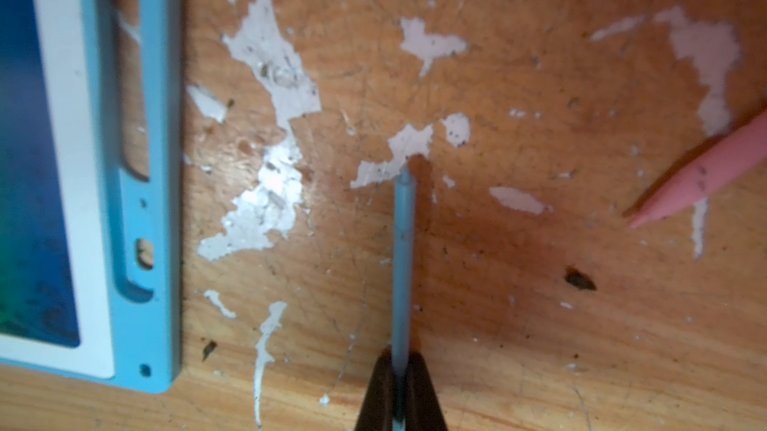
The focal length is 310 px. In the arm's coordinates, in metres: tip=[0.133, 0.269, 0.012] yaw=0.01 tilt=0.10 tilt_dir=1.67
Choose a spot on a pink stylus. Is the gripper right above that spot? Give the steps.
Pink stylus: at (709, 167)
Spot straight below the gripper: (404, 374)
Error right in the picture ~ 0.070 m
Error up in the picture ~ 0.062 m
Picture right, in the arm's axes = (cos(yaw), sin(yaw)) = (cos(0.01), sin(0.01)) = (1.000, 0.010)
Picture up, in the arm's axes = (-sin(yaw), cos(yaw)) = (-0.010, 1.000)
Move = error right * picture right + error up * picture up = 0.070 * (1.000, 0.010) + 0.062 * (-0.010, 1.000) = (0.069, 0.063) m
New position = tip + move = (0.133, 0.269) + (0.069, 0.063) = (0.202, 0.332) m
Distance to move = sqrt(0.069**2 + 0.063**2) = 0.093 m
Lined up (within 0.02 m)? 0.093 >= 0.02, so no
